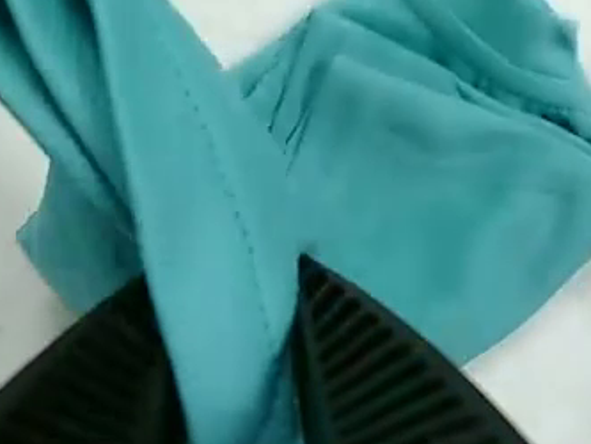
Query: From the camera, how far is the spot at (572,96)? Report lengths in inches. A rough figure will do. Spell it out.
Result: nine inches
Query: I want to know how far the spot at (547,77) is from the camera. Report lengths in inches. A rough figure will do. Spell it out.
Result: nine inches
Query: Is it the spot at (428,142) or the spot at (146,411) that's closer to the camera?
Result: the spot at (146,411)
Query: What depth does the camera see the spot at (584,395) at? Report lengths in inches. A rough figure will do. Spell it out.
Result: ten inches
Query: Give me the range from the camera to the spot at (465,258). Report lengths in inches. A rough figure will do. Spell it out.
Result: nine inches
